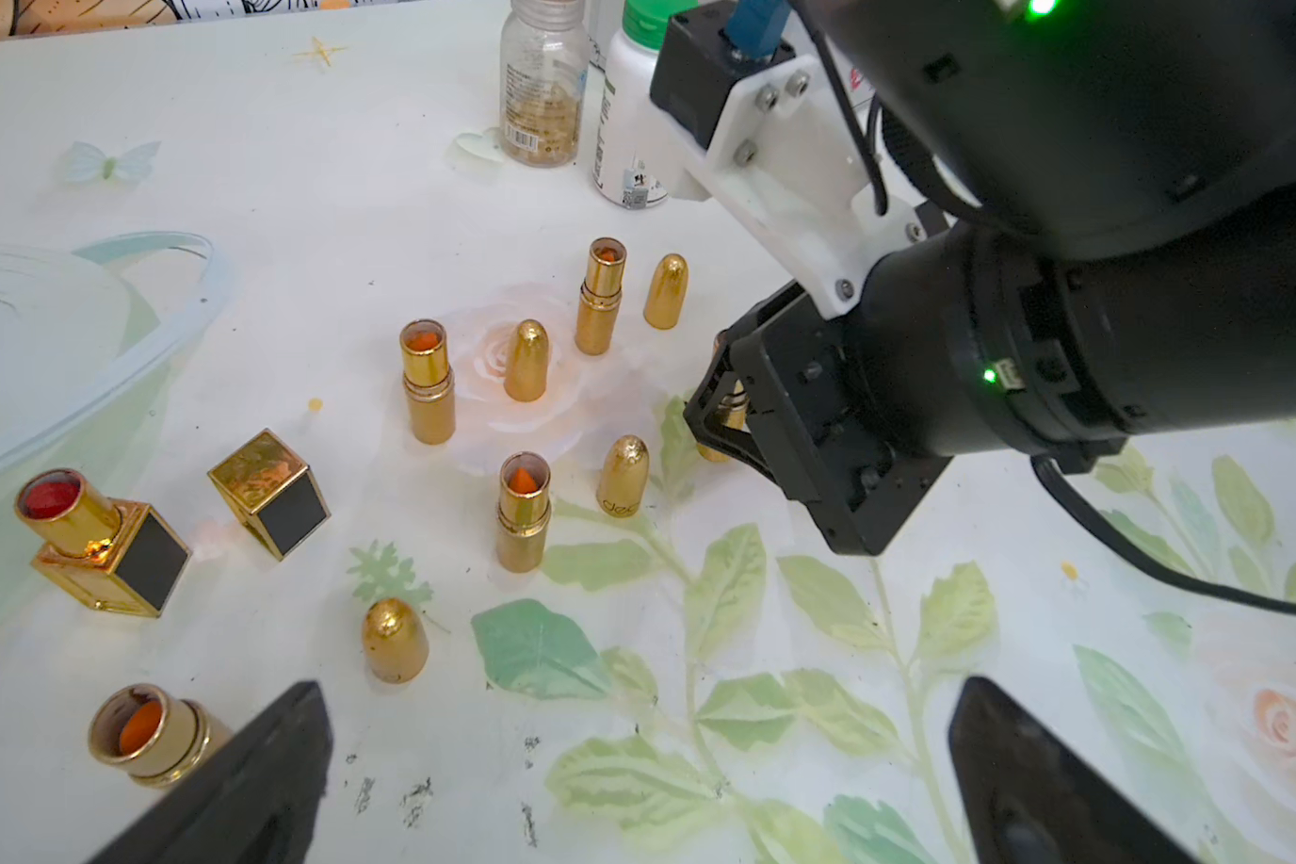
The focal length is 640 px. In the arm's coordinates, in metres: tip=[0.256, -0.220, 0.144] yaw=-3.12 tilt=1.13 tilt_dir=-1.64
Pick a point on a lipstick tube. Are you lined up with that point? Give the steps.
Lipstick tube: pixel (426, 341)
Going straight down, the gripper lands at: (571, 809)
Offset right in the image ≈ -0.068 m
Offset up in the image ≈ 0.134 m
Image right, in the arm's axes = (cos(yaw), sin(yaw)) = (cos(-3.12), sin(-3.12)) = (-1.000, -0.022)
Image up, in the arm's axes = (-sin(yaw), cos(yaw)) = (0.022, -1.000)
Move = offset right × image right + offset up × image up = -0.068 × (-1.000, -0.022) + 0.134 × (0.022, -1.000) = (0.071, -0.133) m
New position = tip + move = (0.256, -0.220) + (0.071, -0.133) = (0.327, -0.353) m
Length of the move = √(0.071² + (-0.133)²) = 0.151 m
Lined up (within 0.02 m)? 0.151 ≥ 0.02, so no
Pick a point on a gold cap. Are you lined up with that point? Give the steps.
Gold cap: pixel (395, 635)
Going straight down, the gripper lands at: (571, 809)
Offset right in the image ≈ -0.061 m
Offset up in the image ≈ 0.040 m
Image right, in the arm's axes = (cos(yaw), sin(yaw)) = (cos(-3.12), sin(-3.12)) = (-1.000, -0.022)
Image up, in the arm's axes = (-sin(yaw), cos(yaw)) = (0.022, -1.000)
Move = offset right × image right + offset up × image up = -0.061 × (-1.000, -0.022) + 0.040 × (0.022, -1.000) = (0.062, -0.039) m
New position = tip + move = (0.256, -0.220) + (0.062, -0.039) = (0.318, -0.259) m
Length of the move = √(0.062² + (-0.039)²) = 0.073 m
Lined up (within 0.02 m)? 0.073 ≥ 0.02, so no
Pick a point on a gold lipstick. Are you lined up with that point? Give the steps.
Gold lipstick: pixel (112, 557)
Going straight down, the gripper lands at: (571, 809)
Offset right in the image ≈ -0.148 m
Offset up in the image ≈ 0.057 m
Image right, in the arm's axes = (cos(yaw), sin(yaw)) = (cos(-3.12), sin(-3.12)) = (-1.000, -0.022)
Image up, in the arm's axes = (-sin(yaw), cos(yaw)) = (0.022, -1.000)
Move = offset right × image right + offset up × image up = -0.148 × (-1.000, -0.022) + 0.057 × (0.022, -1.000) = (0.149, -0.054) m
New position = tip + move = (0.256, -0.220) + (0.149, -0.054) = (0.405, -0.274) m
Length of the move = √(0.149² + (-0.054)²) = 0.158 m
Lined up (within 0.02 m)? 0.158 ≥ 0.02, so no
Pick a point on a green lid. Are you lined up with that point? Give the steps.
Green lid: pixel (645, 27)
Going straight down, the gripper lands at: (571, 809)
Offset right in the image ≈ 0.008 m
Offset up in the image ≈ 0.300 m
Image right, in the arm's axes = (cos(yaw), sin(yaw)) = (cos(-3.12), sin(-3.12)) = (-1.000, -0.022)
Image up, in the arm's axes = (-sin(yaw), cos(yaw)) = (0.022, -1.000)
Move = offset right × image right + offset up × image up = 0.008 × (-1.000, -0.022) + 0.300 × (0.022, -1.000) = (-0.001, -0.300) m
New position = tip + move = (0.256, -0.220) + (-0.001, -0.300) = (0.255, -0.520) m
Length of the move = √((-0.001)² + (-0.300)²) = 0.300 m
Lined up (within 0.02 m)? 0.300 ≥ 0.02, so no
